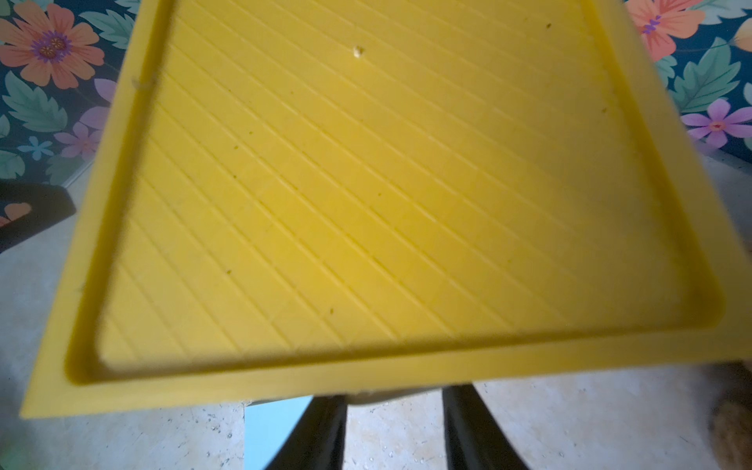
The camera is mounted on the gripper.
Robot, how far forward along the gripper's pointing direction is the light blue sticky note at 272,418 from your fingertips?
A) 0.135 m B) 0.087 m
B) 0.087 m
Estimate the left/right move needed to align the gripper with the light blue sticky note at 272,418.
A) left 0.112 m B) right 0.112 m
A) left 0.112 m
